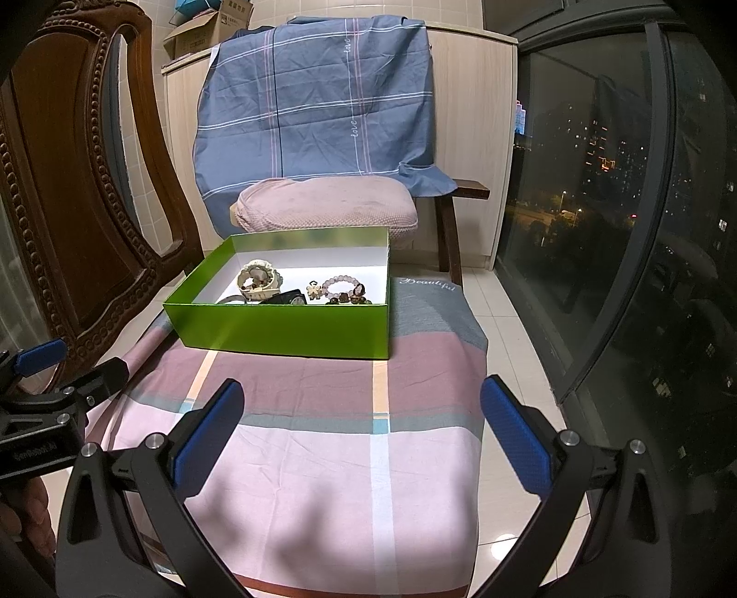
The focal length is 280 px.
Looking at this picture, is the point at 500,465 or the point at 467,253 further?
the point at 467,253

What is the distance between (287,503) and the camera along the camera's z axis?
0.175m

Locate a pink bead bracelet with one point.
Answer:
[341,287]

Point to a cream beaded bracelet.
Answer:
[257,280]

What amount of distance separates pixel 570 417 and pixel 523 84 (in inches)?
47.63

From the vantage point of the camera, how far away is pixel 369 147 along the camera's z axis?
0.957 meters

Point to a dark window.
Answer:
(622, 207)

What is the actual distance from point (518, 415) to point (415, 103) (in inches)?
42.42

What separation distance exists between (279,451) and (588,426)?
29.71 inches

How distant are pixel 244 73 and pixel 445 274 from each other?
1.219 meters

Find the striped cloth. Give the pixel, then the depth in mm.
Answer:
[322,451], 217 mm

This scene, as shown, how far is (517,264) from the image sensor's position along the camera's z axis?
1.078 metres

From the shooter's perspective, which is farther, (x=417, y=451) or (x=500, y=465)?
(x=500, y=465)

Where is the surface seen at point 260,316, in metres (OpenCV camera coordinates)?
(-0.107, 0.018, 0.277)

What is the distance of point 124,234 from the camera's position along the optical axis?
0.265 meters

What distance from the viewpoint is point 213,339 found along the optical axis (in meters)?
0.307

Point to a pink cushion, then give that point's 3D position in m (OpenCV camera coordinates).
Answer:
[322, 207], at (-0.077, -0.171, 0.505)

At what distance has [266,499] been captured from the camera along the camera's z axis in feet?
0.578

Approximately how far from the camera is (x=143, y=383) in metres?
0.264

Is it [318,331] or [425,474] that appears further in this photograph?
[318,331]

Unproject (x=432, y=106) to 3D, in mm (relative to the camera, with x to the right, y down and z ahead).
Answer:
(256, -722, 857)

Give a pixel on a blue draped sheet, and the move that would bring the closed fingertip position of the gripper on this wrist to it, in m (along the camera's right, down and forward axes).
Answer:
(313,101), offset (-0.188, -0.776, 0.730)

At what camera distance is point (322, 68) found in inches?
30.88
